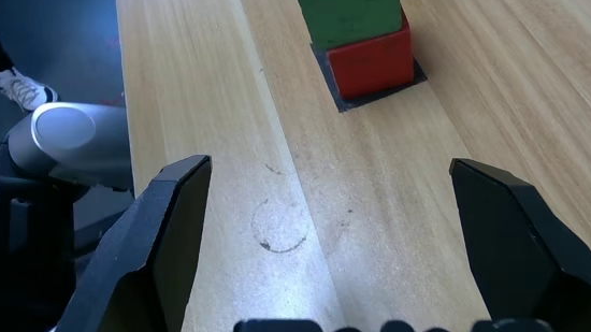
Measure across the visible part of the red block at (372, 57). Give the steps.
Physical span ≈ 3.7 cm
Endpoints: (333, 71), (411, 45)
Span in the image = √((411 − 333)² + (71 − 45)²) = 82 px
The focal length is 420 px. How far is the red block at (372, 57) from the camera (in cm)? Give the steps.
Distance from the camera = focal length × physical span / span in the image = 420 × 3.7 / 82 = 19.0 cm
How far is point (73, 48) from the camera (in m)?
1.545
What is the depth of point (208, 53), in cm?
26.9
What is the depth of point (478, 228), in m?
0.110
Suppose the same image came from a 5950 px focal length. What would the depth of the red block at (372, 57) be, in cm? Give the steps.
Distance from the camera = focal length × physical span / span in the image = 5950 × 3.7 / 82 = 268.5 cm
